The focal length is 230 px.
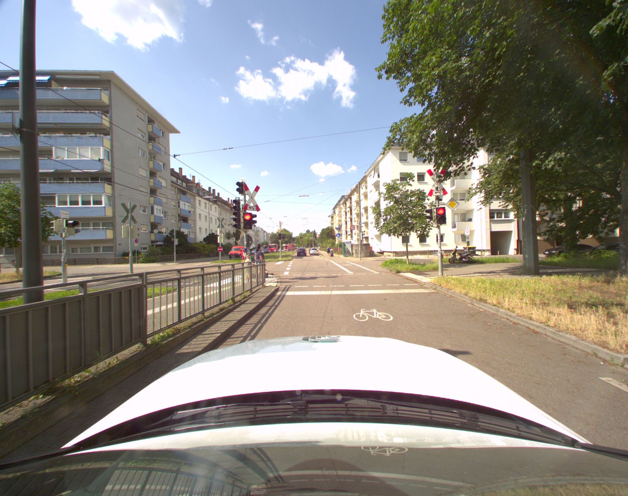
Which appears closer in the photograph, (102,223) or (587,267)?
(587,267)

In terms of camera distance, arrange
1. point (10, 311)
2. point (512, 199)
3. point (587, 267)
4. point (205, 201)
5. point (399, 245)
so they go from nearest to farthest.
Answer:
point (10, 311) < point (587, 267) < point (512, 199) < point (399, 245) < point (205, 201)

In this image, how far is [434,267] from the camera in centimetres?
1310

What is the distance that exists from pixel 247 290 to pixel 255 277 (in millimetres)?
958

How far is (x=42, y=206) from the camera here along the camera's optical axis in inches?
84.3

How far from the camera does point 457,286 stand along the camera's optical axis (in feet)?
23.3

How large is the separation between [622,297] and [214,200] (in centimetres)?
7408

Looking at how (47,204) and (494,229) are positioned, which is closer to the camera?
(47,204)

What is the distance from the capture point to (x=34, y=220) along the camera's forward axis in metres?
2.12

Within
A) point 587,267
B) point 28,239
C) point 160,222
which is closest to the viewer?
point 28,239

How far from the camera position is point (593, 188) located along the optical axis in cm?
1123

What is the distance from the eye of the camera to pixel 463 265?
16.1 meters

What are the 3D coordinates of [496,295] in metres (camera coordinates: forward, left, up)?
(5.68, -4.31, -1.16)

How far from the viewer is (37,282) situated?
81.3 inches

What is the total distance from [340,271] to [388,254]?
2112cm

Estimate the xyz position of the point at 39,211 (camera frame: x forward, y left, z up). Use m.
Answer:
(2.08, 2.47, 0.31)

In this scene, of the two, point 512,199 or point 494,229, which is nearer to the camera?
point 512,199

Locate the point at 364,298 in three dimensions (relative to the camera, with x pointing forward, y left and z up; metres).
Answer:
(6.83, -1.33, -1.47)

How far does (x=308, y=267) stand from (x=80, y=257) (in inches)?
1207

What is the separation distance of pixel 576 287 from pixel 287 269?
43.2 ft

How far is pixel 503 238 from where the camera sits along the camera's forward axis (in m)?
31.1

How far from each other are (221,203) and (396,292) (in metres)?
73.5

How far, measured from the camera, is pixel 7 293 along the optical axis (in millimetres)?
1770
